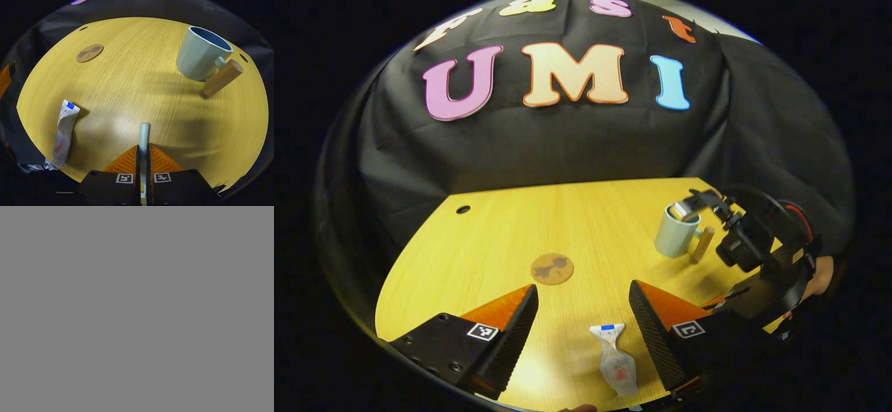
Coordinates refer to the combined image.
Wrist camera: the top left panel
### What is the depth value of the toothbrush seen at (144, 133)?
14.0 centimeters.

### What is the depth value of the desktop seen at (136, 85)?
17.2 centimeters.

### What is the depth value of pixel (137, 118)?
15.4 centimeters.

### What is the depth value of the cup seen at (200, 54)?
10.2 centimeters.

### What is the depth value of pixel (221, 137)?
12.4 centimeters.

